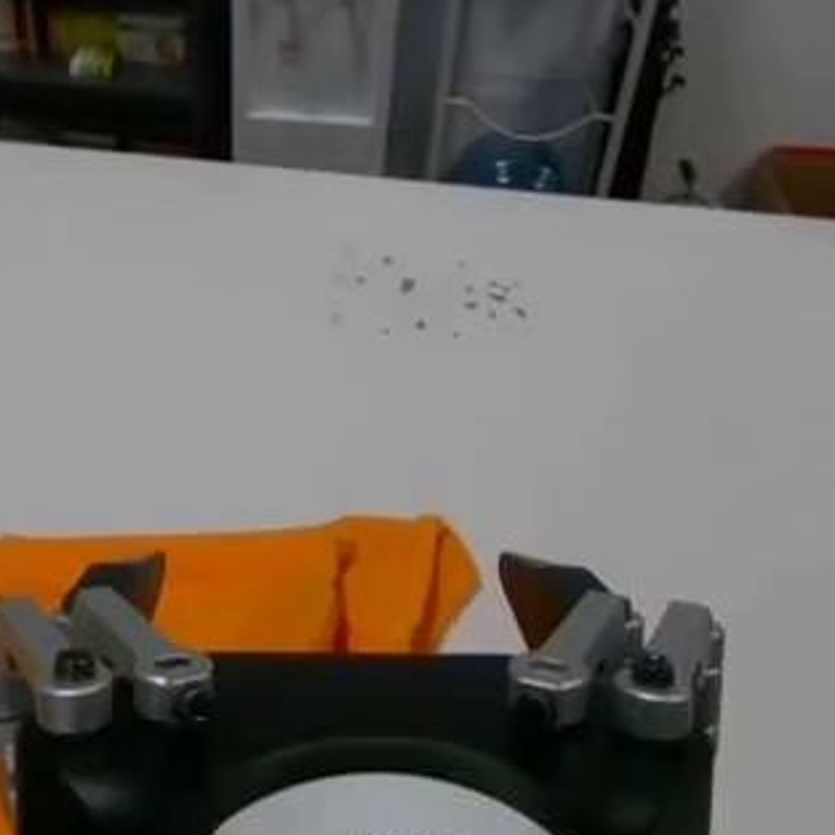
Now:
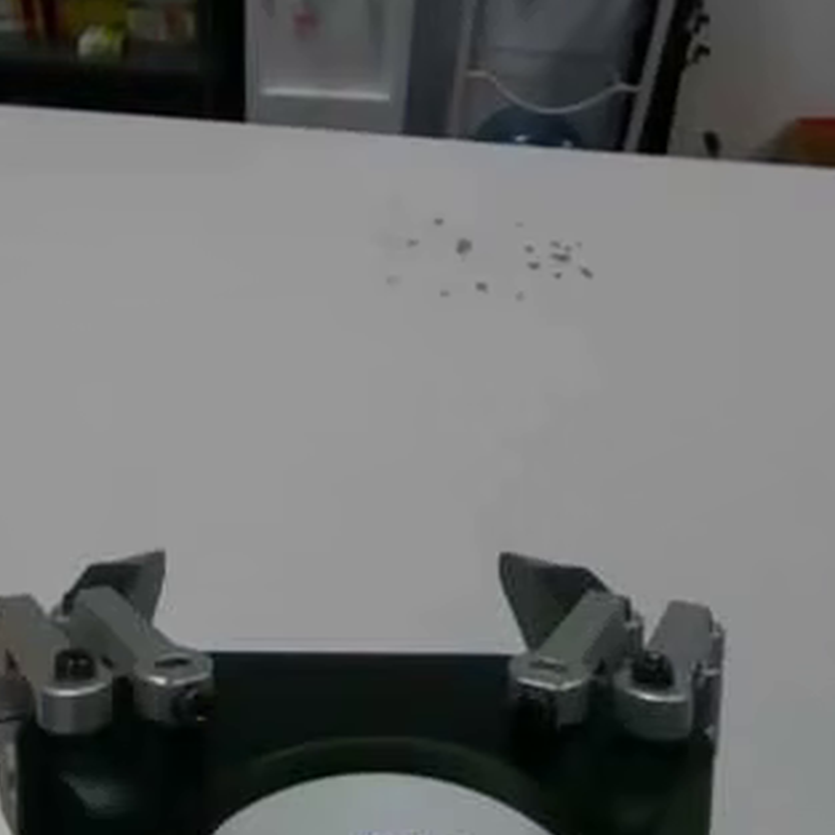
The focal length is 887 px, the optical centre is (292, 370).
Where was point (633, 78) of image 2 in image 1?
[609, 107]
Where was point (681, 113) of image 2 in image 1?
[657, 141]
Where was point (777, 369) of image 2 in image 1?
[693, 408]
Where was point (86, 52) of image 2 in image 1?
[77, 72]
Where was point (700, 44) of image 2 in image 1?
[675, 74]
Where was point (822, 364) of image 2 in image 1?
[735, 404]
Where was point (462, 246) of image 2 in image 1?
[411, 286]
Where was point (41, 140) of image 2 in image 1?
[22, 176]
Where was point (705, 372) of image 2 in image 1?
[626, 410]
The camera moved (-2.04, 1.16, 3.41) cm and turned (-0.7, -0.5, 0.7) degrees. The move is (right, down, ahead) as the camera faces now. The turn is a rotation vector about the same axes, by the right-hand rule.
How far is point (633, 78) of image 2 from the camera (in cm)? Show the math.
Same point in image 1: (609, 107)
Lens distortion: small
Corrected for the turn = (609, 107) rotated by (0.7, 0.5, -0.7) degrees = (616, 90)
Shift in x = 616 - 633 = -17 px
Pixels from centre = 616 - 292 = 324 px
Depth = (focal length * move right - pixels from centre * move ahead) / shift = (887 * (-2.04) - 324 * 3.41) / (-17) = (-1809.48 - 1104.84) / (-17) = -2914.32 / (-17) = 171.4 cm
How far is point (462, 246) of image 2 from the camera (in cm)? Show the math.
Same point in image 1: (411, 286)
Lens distortion: small
Corrected for the turn = (411, 286) rotated by (0.7, 0.5, -0.7) degrees = (418, 273)
Shift in x = 418 - 462 = -44 px
Pixels from centre = 418 - 292 = 126 px
Depth = (focal length * move right - pixels from centre * move ahead) / shift = (887 * (-2.04) - 126 * 3.41) / (-44) = (-1809.48 - 429.66) / (-44) = -2239.14 / (-44) = 50.9 cm
